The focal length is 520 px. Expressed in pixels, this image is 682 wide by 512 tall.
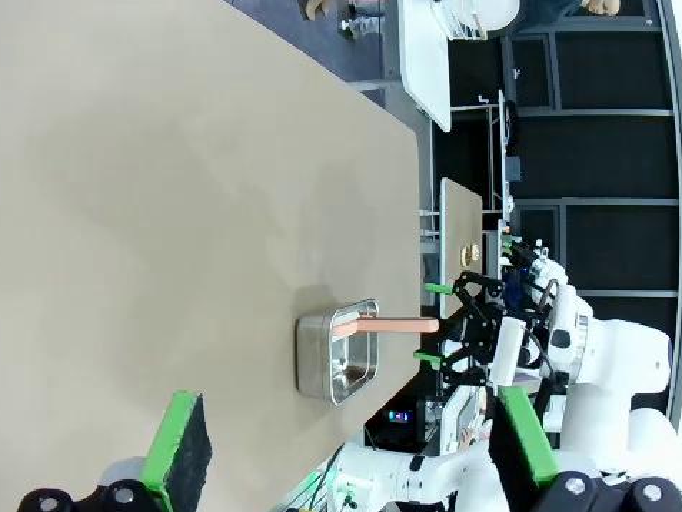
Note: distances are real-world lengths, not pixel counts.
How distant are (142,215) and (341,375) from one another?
1.455ft

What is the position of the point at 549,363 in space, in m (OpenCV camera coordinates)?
(0.254, 0.131, 0.589)

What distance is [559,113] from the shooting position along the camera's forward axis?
4.333 metres

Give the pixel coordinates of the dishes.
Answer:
(488, 2)

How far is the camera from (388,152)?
1.021 m

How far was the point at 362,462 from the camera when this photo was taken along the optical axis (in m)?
1.124

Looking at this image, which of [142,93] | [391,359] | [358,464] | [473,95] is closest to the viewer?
[142,93]

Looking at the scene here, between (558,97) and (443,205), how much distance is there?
9.868ft

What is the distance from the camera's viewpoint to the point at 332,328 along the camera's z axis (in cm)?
63.3

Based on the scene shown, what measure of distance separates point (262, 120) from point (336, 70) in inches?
106.48

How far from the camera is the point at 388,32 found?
3.948ft

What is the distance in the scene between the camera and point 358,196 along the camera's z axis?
34.33 inches

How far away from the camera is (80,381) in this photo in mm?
345

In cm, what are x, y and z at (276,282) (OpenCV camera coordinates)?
(-7.7, 3.2, 61.7)

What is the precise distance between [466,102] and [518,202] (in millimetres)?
1074

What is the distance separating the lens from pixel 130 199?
397 millimetres

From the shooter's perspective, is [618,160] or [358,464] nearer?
[358,464]

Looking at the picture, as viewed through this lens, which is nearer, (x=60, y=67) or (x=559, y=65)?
(x=60, y=67)
